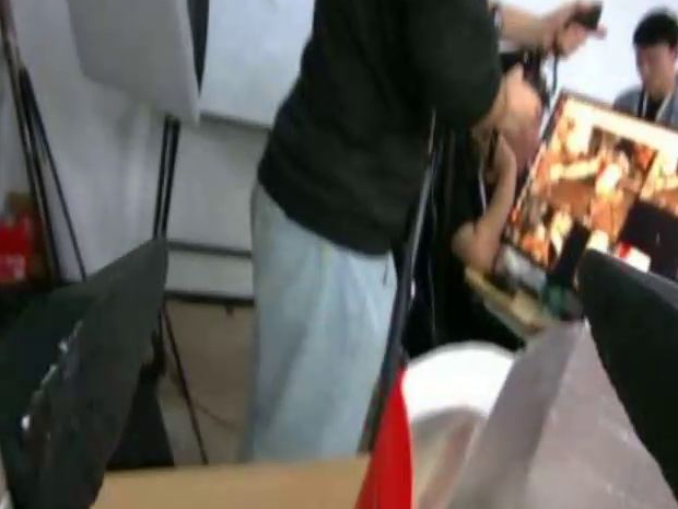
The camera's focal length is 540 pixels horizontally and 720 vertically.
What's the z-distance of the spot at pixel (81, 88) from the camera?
~2.519 meters
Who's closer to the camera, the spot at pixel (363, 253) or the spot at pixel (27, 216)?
the spot at pixel (363, 253)
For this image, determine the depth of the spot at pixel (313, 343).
~1.074 meters
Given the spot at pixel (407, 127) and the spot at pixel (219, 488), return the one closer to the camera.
the spot at pixel (219, 488)
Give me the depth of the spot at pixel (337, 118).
~1.010 meters
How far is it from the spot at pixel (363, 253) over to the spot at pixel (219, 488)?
~0.540 meters
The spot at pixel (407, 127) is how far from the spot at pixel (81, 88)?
~2.058 meters
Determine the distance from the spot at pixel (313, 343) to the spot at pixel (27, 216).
~1.898 meters
